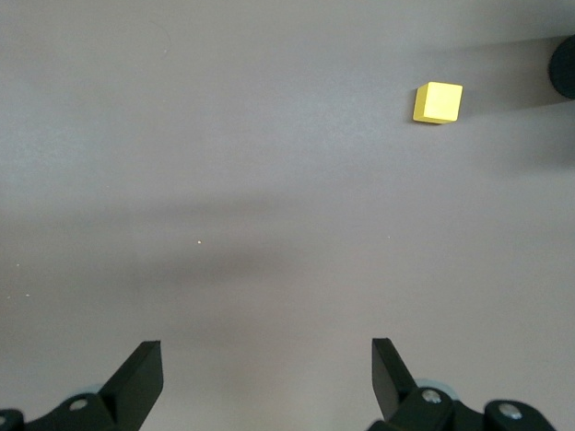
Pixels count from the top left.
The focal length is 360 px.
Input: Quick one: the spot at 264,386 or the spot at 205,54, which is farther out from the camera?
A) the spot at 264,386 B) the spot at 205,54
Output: A) the spot at 264,386
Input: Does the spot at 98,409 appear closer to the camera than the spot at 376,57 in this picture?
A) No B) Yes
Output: B) Yes
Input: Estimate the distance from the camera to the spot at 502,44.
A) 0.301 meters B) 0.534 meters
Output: B) 0.534 meters
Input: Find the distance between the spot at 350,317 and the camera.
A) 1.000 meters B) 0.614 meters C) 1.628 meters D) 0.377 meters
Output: B) 0.614 meters
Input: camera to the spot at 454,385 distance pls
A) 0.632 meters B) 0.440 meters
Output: A) 0.632 meters
